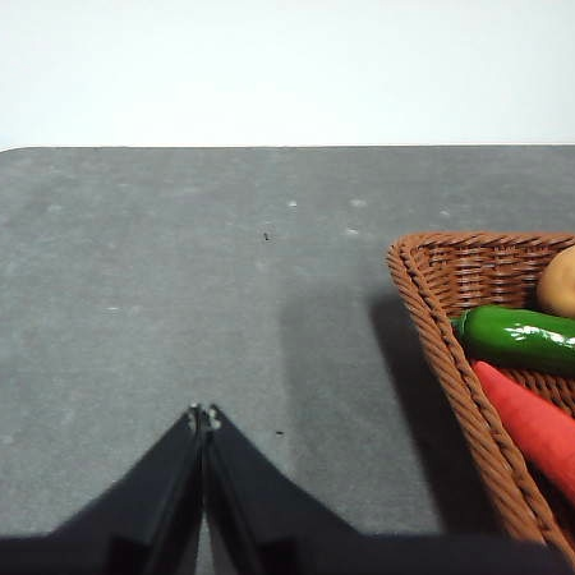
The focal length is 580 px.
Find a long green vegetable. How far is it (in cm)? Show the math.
Pixel: (533, 341)
Edges: (524, 369), (534, 312)
Apparent size = √((534 - 524)² + (369 - 312)²) = 58 px
True size ≈ 3.2 cm
Depth = focal length × true size / apparent size = 580 × 3.2 / 58 = 32.0 cm
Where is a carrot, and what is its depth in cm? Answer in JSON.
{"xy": [551, 441], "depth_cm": 24.5}
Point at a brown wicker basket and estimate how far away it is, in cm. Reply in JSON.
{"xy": [455, 382], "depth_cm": 24.2}
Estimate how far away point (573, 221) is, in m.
0.526
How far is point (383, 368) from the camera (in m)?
0.351
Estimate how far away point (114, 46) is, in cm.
69.4
